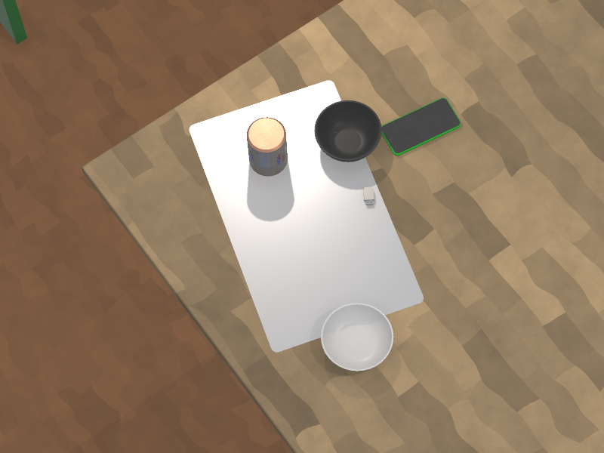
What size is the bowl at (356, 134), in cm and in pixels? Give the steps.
Actual size: about 12.5 cm
Endpoints: (319, 116), (377, 145)
Size in pixels = sqrt((377 - 319)^2 + (145 - 116)^2) = 65 px
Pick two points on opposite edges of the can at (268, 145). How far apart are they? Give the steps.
Actual size: about 7.2 cm
Endpoints: (247, 148), (286, 144)
Size in pixels = sqrt((286 - 247)^2 + (148 - 144)^2) = 39 px
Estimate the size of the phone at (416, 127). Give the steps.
Actual size: about 14.6 cm
Endpoints: (386, 142), (453, 111)
Size in pixels = sqrt((453 - 386)^2 + (142 - 111)^2) = 74 px
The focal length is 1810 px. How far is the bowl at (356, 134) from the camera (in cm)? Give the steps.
Distance from the camera = focal length * actual size / size in pixels = 1810 * 12.5 / 65 = 348.1 cm
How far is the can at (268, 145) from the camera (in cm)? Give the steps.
Distance from the camera = focal length * actual size / size in pixels = 1810 * 7.2 / 39 = 334.2 cm
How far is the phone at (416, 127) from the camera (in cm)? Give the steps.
Distance from the camera = focal length * actual size / size in pixels = 1810 * 14.6 / 74 = 357.1 cm
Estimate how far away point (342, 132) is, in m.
3.50
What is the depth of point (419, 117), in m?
3.50
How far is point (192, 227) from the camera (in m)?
3.42
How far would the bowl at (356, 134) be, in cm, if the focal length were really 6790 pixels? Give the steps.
Distance from the camera = focal length * actual size / size in pixels = 6790 * 12.5 / 65 = 1305.8 cm
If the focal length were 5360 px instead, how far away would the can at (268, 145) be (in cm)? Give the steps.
Distance from the camera = focal length * actual size / size in pixels = 5360 * 7.2 / 39 = 989.5 cm
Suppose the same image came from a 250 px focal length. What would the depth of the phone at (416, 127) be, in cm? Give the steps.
Distance from the camera = focal length * actual size / size in pixels = 250 * 14.6 / 74 = 49.3 cm
